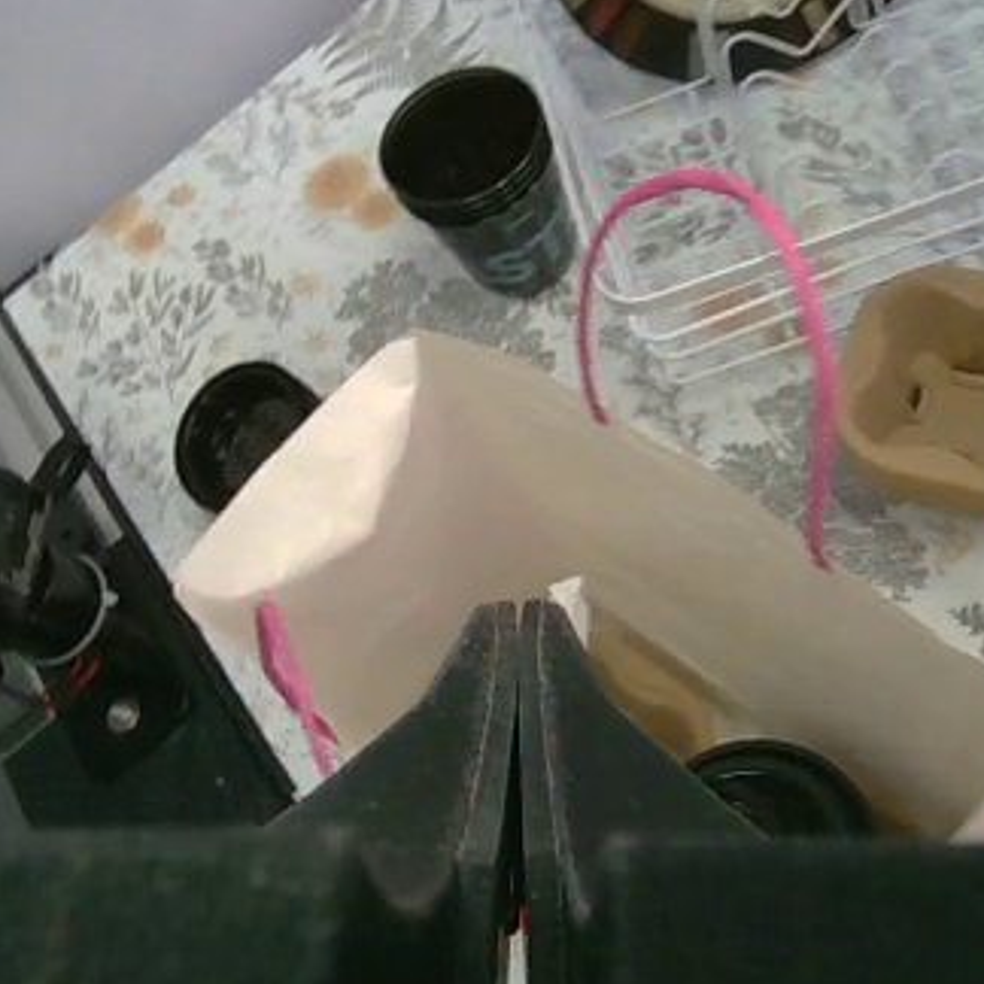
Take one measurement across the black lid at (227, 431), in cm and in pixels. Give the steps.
Real size ≈ 8.5 cm
Edge pixels: (181, 482), (283, 370)
Size in pixels = √((283 − 181)² + (482 − 370)²) = 151 px
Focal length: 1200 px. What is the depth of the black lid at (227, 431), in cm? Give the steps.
Distance = focal length × real size / size in pixels = 1200 × 8.5 / 151 = 67.5 cm
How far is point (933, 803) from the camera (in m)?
0.38
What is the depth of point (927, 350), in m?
0.56
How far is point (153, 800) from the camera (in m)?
0.63
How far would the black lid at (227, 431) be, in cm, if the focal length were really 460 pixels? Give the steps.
Distance = focal length × real size / size in pixels = 460 × 8.5 / 151 = 25.9 cm
